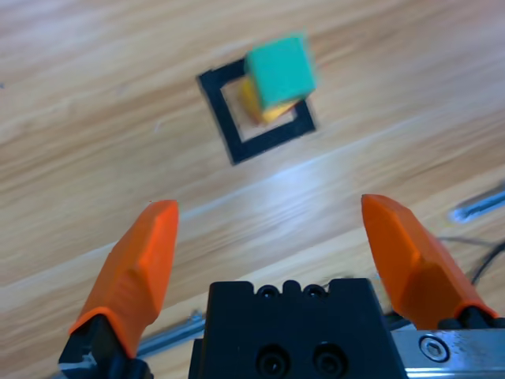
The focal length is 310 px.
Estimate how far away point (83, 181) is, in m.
0.33
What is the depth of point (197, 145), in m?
0.33
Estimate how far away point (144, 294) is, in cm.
10.3
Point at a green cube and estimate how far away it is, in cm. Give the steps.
Pixel: (279, 69)
Edge pixels: (253, 81), (311, 62)
Apparent size = √((311 - 253)² + (81 - 62)²) = 61 px
Actual size ≈ 4.3 cm
Depth = focal length · actual size / apparent size = 310 · 4.3 / 61 = 21.9 cm
